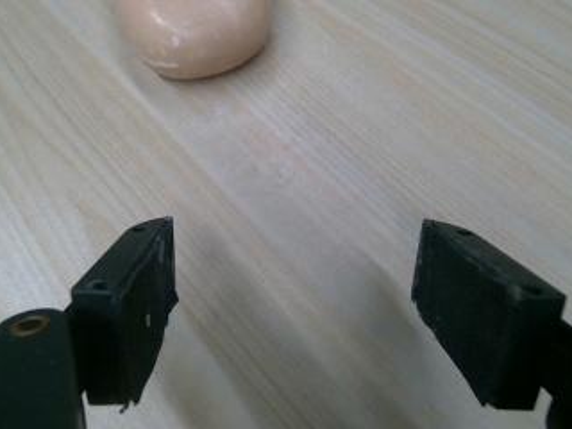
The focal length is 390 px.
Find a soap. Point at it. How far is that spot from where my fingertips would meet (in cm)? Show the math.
Where the fingertips would meet: pixel (287, 244), depth ≈ 11.2 cm
Soap: pixel (193, 33), depth ≈ 12.7 cm
Forward = object depth - fingertip depth = 12.7 - 11.2 = 1.5 cm
Right of the fingertips ≈ -2.9 cm
Down from the fingertips ≈ -6.8 cm
Distance = sqrt(forward^2 + right^2 + down^2) = sqrt(1.5^2 + (-2.9)^2 + (-6.8)^2) = 7.5 cm
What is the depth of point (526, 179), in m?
0.130
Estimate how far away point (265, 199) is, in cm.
13.2
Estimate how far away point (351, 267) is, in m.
0.123
